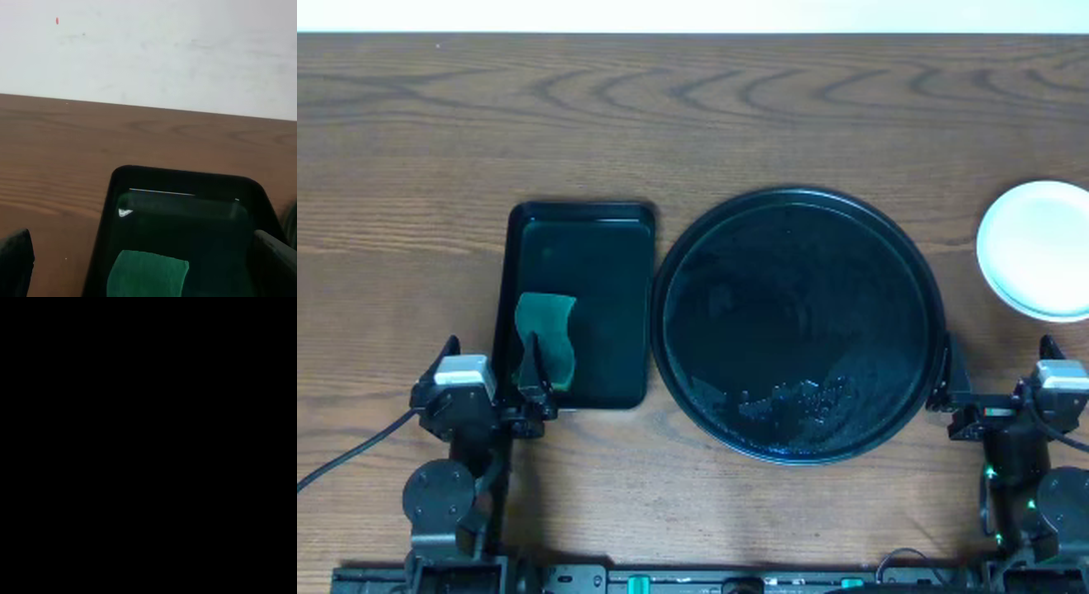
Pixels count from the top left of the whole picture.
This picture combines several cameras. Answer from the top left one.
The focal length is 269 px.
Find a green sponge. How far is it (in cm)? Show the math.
Pixel: (147, 276)
Endpoints: (110, 273), (186, 273)
Size in the image = 186 − 110 = 76 px
Physical size ≈ 6.7 cm
Depth = focal length × physical size ÷ size in the image = 269 × 6.7 ÷ 76 = 23.7 cm
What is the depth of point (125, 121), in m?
0.545
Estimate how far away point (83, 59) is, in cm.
57.2
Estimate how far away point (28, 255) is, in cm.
9.3
